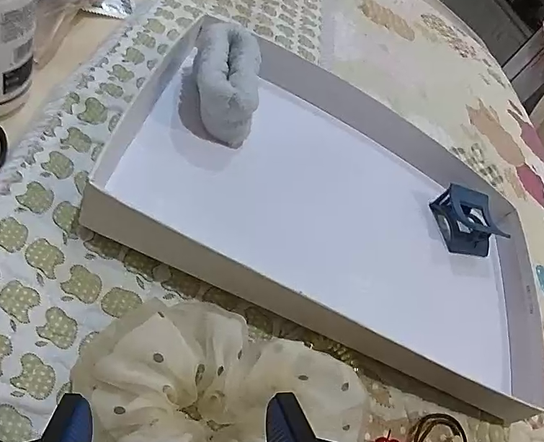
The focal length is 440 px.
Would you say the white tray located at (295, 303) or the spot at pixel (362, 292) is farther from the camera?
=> The spot at pixel (362, 292)
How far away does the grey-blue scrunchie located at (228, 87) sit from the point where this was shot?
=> 254 mm
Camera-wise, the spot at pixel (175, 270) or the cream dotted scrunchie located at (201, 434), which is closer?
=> The cream dotted scrunchie located at (201, 434)
